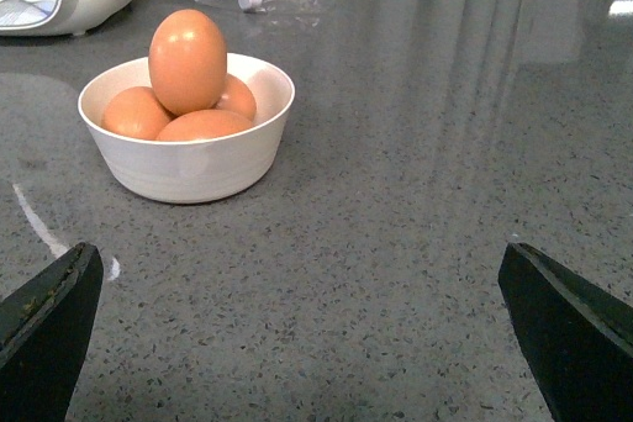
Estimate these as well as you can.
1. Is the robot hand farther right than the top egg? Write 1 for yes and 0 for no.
1
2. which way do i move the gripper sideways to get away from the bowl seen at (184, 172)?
right
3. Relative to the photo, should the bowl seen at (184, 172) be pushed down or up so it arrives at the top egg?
up
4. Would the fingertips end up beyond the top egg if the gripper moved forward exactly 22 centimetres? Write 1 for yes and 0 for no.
1
